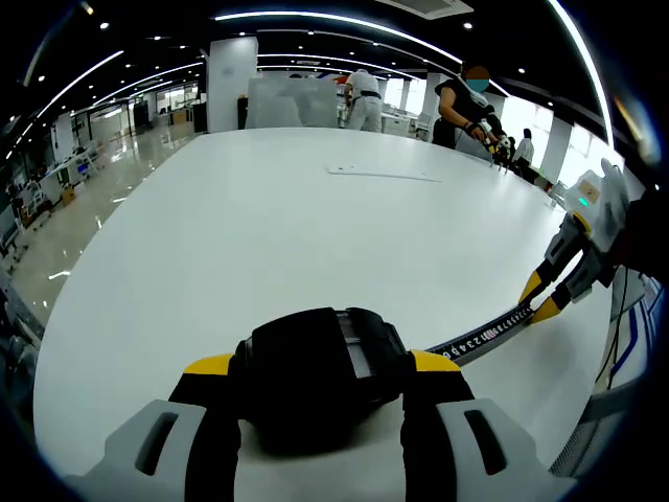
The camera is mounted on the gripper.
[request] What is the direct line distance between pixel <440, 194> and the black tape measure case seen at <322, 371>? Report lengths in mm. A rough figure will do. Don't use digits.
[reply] Four hundred ninety-six millimetres.
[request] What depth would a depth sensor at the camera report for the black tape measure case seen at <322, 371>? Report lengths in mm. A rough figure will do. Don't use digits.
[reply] Seventy millimetres.
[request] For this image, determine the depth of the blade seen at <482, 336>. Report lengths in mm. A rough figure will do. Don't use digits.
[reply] One hundred sixty-nine millimetres.
